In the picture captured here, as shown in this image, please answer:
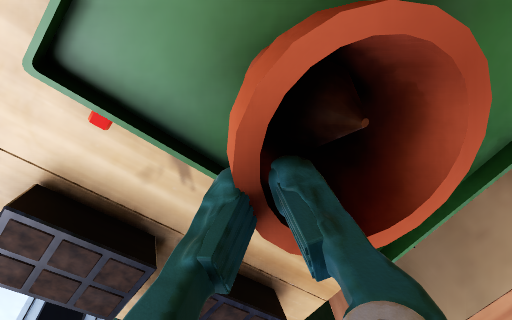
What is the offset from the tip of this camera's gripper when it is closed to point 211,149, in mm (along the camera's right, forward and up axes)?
(-36, 107, 17)

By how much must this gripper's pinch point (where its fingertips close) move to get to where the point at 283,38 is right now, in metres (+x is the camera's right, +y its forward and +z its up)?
(0.004, -0.023, 0.046)

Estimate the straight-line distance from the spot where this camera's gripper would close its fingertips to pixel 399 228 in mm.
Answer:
61

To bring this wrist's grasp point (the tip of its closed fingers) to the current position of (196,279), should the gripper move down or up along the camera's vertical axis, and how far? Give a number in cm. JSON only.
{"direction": "down", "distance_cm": 2.3}

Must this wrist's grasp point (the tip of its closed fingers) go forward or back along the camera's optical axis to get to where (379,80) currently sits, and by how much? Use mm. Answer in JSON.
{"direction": "forward", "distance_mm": 27}

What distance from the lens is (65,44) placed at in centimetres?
18.5

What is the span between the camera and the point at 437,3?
198 mm

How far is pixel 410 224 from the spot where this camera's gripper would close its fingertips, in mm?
65

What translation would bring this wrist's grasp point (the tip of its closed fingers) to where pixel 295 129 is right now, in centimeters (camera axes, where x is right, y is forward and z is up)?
(1.5, 3.2, 2.4)

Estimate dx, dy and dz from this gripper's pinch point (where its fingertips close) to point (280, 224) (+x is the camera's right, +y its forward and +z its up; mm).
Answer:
(5, -3, -15)

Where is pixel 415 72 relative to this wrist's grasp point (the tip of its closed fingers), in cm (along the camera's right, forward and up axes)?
(5.8, 0.4, 4.3)

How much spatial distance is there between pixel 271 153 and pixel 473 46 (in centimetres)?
9.0

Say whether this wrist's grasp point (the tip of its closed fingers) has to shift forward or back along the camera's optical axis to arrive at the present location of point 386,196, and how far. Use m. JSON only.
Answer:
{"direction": "forward", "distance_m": 0.021}

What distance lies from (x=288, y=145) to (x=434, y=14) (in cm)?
9.7

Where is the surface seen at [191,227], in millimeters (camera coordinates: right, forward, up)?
(-21, 103, -21)

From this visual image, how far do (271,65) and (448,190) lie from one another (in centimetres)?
9.3

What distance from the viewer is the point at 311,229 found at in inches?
3.39

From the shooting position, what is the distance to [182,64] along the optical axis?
7.81 inches

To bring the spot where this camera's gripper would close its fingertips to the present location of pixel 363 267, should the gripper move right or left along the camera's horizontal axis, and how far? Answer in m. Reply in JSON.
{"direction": "right", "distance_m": 0.020}

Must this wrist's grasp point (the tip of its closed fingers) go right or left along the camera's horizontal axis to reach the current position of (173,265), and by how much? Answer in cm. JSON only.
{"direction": "left", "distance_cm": 2.7}
